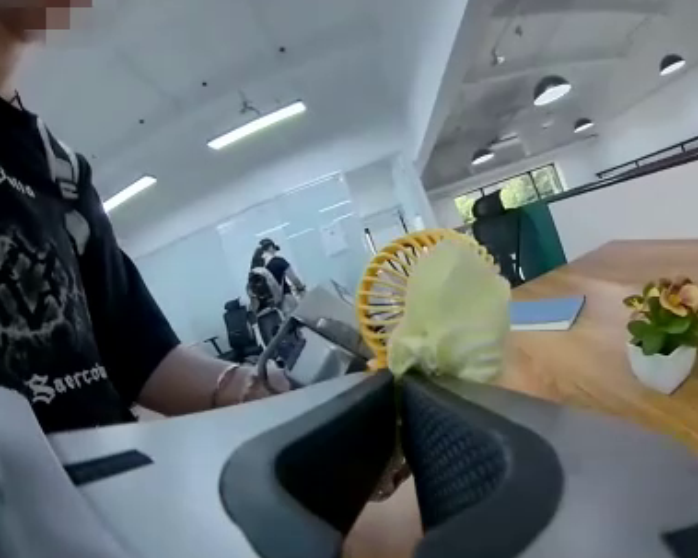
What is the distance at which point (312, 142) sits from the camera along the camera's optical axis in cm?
419.8

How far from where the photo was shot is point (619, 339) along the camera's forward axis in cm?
34.0

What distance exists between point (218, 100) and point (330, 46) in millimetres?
1721

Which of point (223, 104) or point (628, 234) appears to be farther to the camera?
point (223, 104)

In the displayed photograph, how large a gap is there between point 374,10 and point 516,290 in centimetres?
346.9

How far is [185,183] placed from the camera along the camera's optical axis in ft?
15.106

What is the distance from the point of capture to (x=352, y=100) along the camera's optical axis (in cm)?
382.6

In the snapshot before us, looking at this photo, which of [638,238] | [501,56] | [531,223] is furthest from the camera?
[501,56]

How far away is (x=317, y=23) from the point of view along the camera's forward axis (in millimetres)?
2426

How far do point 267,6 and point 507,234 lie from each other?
3249 mm

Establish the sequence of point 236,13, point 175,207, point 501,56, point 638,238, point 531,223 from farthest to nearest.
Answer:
point 175,207
point 501,56
point 236,13
point 531,223
point 638,238

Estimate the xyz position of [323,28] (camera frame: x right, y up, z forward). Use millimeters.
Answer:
(-425, 2890, 2515)

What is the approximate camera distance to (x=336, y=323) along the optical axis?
232 millimetres

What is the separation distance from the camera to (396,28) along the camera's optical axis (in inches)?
87.69

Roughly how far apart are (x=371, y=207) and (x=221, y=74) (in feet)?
10.028

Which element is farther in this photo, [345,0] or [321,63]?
[321,63]

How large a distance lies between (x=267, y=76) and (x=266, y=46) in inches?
18.48

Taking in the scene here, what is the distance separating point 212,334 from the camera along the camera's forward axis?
4295 millimetres

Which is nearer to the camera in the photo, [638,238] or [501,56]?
[638,238]

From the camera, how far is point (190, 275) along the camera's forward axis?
14.620 feet

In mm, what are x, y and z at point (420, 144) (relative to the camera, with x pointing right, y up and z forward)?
(939, 1812, 3379)

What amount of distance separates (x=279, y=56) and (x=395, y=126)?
81.95 inches

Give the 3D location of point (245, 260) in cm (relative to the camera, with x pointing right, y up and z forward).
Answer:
(-164.0, 26.5, 439.9)
